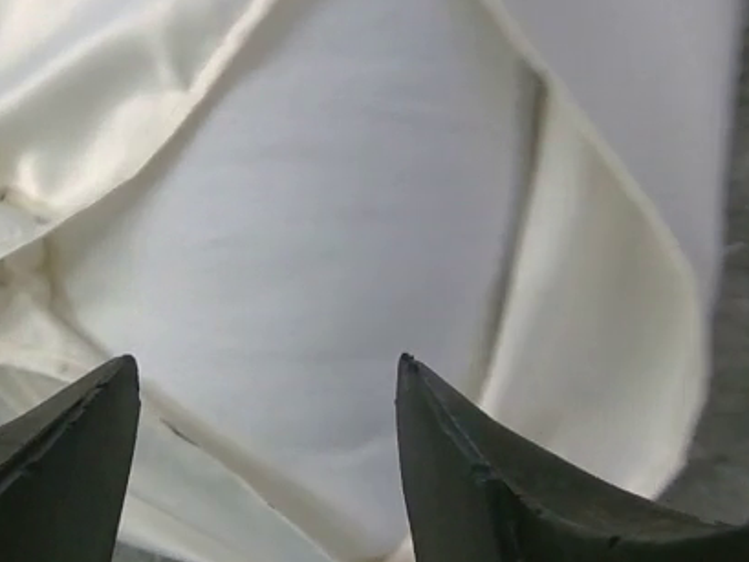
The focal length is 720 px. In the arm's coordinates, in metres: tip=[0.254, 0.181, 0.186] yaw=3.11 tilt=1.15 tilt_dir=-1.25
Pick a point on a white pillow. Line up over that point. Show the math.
White pillow: pixel (332, 216)
Spot straight below the gripper: (550, 385)
Offset right in the picture ~ -0.010 m
Offset up in the picture ~ 0.044 m
Picture right, in the arm's axes = (cos(yaw), sin(yaw)) = (cos(3.11), sin(3.11)) = (-1.000, 0.032)
Picture up, in the arm's axes = (-sin(yaw), cos(yaw)) = (-0.032, -1.000)
Move = offset right * picture right + offset up * picture up = -0.010 * (-1.000, 0.032) + 0.044 * (-0.032, -1.000) = (0.009, -0.044) m
New position = tip + move = (0.254, 0.181) + (0.009, -0.044) = (0.263, 0.137) m
Length of the move = sqrt(0.009**2 + (-0.044)**2) = 0.045 m
Lined up before moving (within 0.02 m)? 0.045 >= 0.02, so no
